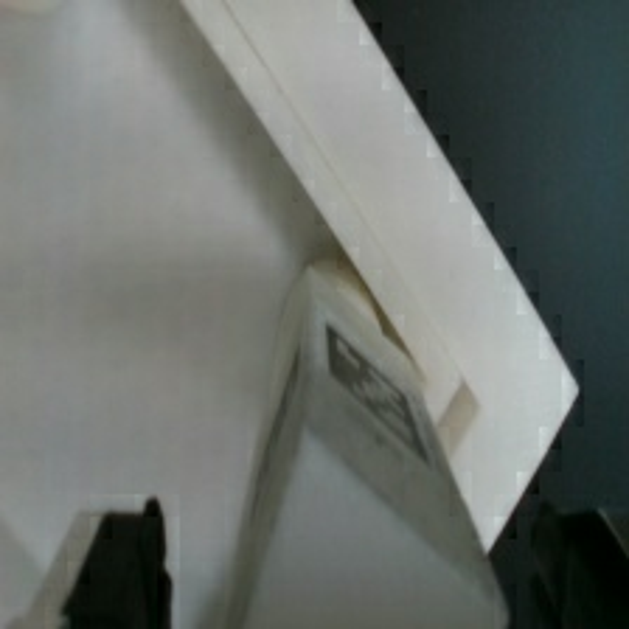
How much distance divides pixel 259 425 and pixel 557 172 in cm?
10.6

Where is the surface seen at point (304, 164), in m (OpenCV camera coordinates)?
(-0.004, -0.021, 0.112)

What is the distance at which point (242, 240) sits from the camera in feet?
0.461

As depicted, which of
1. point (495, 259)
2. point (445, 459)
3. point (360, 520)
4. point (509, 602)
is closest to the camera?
point (360, 520)

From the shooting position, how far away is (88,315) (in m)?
0.144

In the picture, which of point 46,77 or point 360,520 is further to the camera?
point 46,77

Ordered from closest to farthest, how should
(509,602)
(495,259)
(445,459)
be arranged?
(445,459)
(495,259)
(509,602)

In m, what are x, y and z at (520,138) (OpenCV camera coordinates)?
(0.063, -0.030, 0.139)

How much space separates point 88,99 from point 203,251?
42 millimetres

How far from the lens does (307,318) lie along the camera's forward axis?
0.302 feet

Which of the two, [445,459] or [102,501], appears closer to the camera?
[445,459]

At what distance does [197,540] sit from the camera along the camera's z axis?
153 mm

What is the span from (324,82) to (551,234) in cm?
8.3

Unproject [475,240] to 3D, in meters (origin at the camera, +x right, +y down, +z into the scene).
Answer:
(0.040, -0.010, 0.115)

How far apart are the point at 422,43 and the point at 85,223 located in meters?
0.109

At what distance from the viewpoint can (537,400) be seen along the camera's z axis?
0.398 feet

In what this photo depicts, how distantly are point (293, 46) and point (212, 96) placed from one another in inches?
1.47

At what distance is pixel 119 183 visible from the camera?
0.138 m

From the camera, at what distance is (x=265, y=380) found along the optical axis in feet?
0.481

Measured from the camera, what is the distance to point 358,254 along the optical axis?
4.53 inches

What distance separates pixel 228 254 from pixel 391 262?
0.054m

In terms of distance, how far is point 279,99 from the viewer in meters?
0.109

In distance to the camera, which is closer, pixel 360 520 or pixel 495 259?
pixel 360 520
